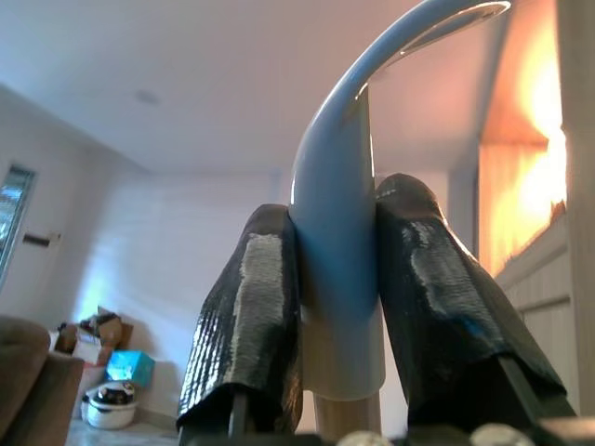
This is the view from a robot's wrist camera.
Looking at this photo, what's the depth of point (301,184)?
about 8.2 centimetres
Does point (545,282) fall at a range of less than 70 centimetres from the camera? True or false?
false
Find the distance between point (580,82) and the camera.
about 79.7 centimetres
What's the depth to point (407,19)?
about 7.0 centimetres
How far away does point (370,304) sit from the point where this was shot?
about 8.6 centimetres
Estimate the distance that separates point (407,19) and point (337,172).
about 3.1 centimetres
